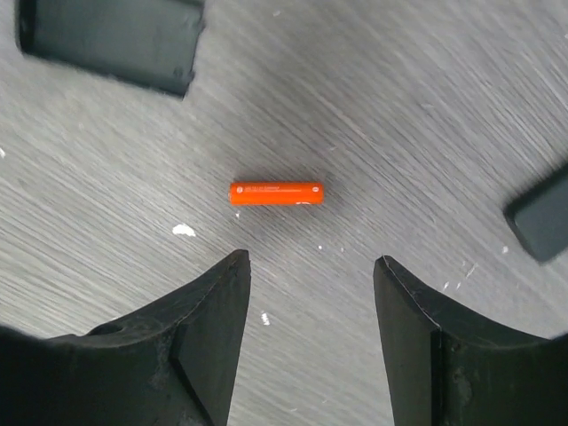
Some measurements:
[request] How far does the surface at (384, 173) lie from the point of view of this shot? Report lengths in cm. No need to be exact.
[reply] 18
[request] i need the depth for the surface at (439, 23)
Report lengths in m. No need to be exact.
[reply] 0.16
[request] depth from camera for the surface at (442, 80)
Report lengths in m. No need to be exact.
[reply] 0.17
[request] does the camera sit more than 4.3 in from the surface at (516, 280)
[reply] yep
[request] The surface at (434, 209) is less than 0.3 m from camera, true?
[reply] yep
